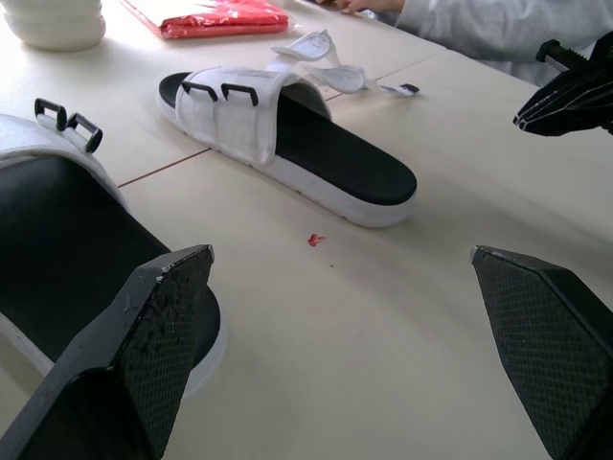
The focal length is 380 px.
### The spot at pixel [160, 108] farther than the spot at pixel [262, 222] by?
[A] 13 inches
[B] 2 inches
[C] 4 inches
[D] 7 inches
B

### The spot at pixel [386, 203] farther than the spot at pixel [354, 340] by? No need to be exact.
2 inches.

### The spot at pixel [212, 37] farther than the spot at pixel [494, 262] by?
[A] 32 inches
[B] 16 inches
B

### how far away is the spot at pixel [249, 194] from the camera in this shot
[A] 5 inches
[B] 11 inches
B

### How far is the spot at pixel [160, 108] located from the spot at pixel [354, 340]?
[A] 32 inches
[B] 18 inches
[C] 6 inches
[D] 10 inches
D

